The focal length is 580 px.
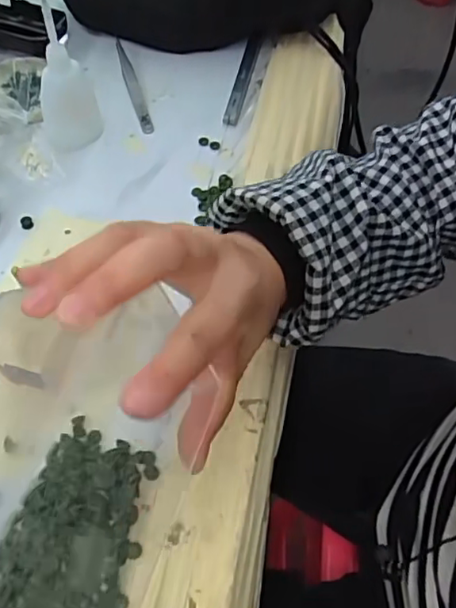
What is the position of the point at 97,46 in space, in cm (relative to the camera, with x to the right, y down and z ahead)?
(-12.5, -24.9, 54.7)

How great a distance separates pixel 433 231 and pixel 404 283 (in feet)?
0.12

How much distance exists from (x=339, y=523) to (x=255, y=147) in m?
0.37

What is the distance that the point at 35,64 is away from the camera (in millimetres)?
512

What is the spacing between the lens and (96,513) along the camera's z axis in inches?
11.60

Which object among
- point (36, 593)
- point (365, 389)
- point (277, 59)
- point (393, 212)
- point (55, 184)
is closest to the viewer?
point (36, 593)

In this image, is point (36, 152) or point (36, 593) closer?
point (36, 593)

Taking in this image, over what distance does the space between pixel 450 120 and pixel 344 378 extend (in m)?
0.31

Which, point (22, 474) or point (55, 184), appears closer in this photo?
point (22, 474)

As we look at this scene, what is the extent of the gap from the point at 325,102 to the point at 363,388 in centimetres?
28.5

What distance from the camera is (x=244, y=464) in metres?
0.33

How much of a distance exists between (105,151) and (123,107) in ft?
0.18

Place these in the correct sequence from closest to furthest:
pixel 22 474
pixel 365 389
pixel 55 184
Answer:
pixel 22 474
pixel 55 184
pixel 365 389

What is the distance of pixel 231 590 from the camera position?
0.29m

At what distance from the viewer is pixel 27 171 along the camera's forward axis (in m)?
0.45

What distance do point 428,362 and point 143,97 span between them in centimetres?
38.6

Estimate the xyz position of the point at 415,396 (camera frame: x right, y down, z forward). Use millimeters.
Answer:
(189, 94, 600)

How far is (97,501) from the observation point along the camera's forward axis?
29.6cm

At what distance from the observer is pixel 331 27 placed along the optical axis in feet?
1.84

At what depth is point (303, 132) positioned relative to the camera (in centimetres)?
48.3

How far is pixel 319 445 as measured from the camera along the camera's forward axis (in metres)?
0.59

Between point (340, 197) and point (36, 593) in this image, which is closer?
point (36, 593)

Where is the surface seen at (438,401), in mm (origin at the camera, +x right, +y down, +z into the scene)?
(211, 98, 598)
